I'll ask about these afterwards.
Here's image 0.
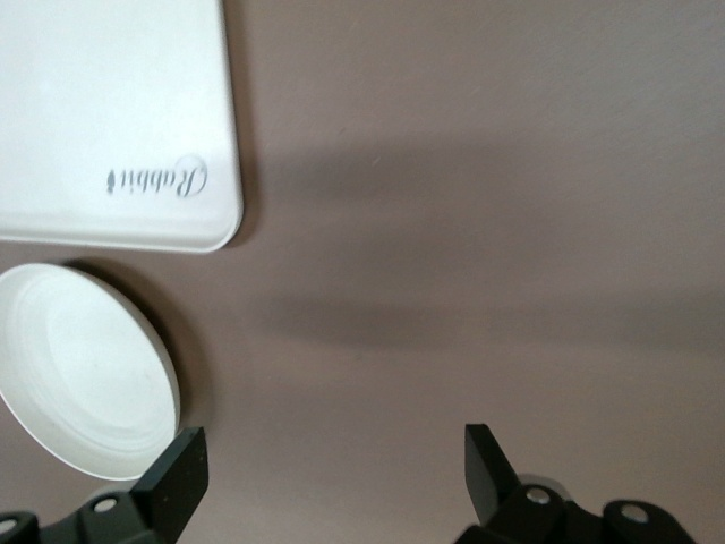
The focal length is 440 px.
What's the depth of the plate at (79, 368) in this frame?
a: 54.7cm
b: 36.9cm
b
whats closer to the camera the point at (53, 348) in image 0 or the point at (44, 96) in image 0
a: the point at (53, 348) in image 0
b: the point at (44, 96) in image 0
b
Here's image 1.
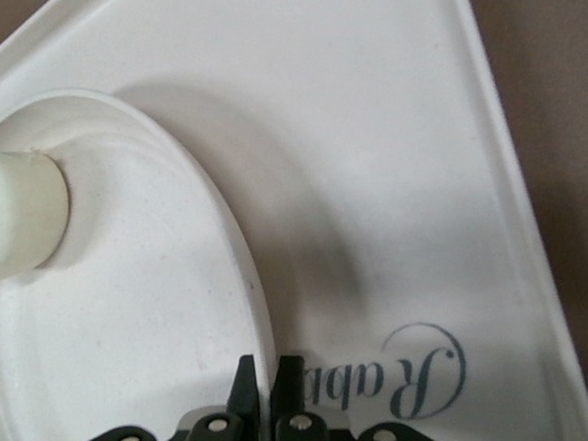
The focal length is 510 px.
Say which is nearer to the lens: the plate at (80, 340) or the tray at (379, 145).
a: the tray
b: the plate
a
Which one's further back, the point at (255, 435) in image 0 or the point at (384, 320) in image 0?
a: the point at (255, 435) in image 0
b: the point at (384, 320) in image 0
a
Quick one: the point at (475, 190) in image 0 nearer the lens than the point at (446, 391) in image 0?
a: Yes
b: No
a
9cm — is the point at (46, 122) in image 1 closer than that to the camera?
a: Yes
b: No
b
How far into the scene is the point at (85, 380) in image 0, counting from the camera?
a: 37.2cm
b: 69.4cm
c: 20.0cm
a
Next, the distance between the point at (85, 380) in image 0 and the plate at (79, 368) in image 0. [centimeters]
1.1cm
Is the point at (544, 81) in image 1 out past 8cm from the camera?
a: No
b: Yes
b
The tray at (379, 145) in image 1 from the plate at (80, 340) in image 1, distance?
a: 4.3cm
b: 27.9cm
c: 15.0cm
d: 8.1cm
c
